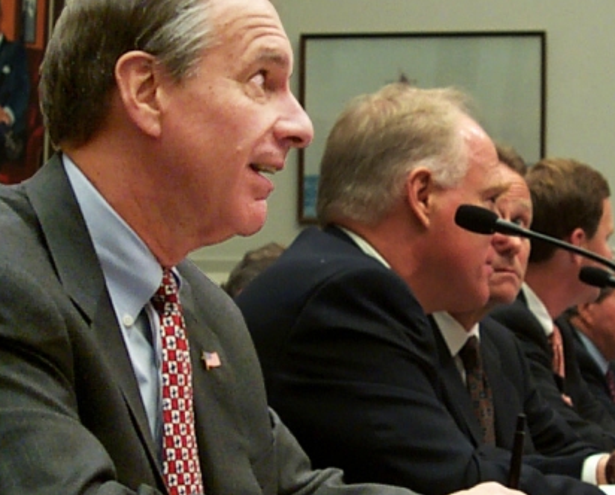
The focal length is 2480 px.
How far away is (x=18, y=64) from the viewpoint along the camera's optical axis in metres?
13.5

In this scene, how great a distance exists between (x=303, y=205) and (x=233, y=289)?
27.8 ft

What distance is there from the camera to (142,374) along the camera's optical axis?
9.91 ft

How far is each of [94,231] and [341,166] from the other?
6.83 ft

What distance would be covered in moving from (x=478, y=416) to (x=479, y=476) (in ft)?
3.42

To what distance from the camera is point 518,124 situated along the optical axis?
628 inches

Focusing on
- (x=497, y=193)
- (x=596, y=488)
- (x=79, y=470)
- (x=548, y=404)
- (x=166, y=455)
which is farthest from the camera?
(x=548, y=404)

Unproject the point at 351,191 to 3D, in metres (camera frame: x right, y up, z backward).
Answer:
(0.09, 0.11, -5.07)

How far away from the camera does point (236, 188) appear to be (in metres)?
3.18

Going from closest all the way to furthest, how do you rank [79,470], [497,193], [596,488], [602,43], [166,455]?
[79,470] → [166,455] → [596,488] → [497,193] → [602,43]

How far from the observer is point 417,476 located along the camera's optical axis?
13.8 feet

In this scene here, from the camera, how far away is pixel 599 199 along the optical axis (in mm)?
8330

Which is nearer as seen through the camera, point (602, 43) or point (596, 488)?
point (596, 488)

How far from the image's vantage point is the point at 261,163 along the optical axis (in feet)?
10.6

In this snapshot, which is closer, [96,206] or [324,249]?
[96,206]

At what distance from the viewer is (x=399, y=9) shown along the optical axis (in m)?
16.3

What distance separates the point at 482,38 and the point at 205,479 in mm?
13210

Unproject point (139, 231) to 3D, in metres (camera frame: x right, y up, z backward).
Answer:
(-0.21, 0.02, -3.12)

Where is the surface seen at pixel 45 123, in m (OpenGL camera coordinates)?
(-0.35, 0.17, -3.35)

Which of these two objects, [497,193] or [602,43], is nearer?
[497,193]

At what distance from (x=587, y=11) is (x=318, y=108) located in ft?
6.11

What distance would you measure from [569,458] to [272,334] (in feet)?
3.67

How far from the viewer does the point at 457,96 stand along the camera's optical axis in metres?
5.32
